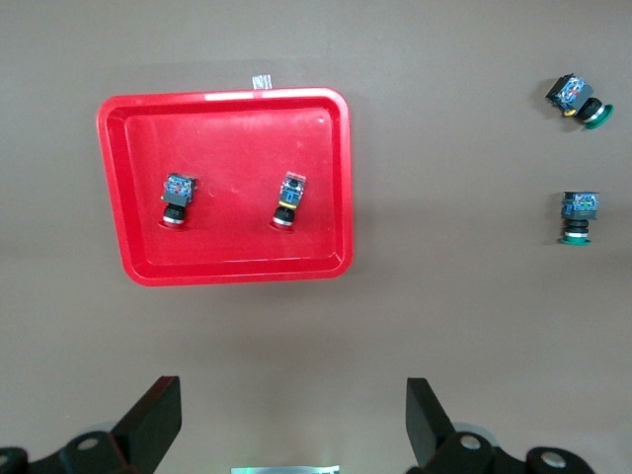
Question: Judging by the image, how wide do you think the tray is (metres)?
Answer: 0.333

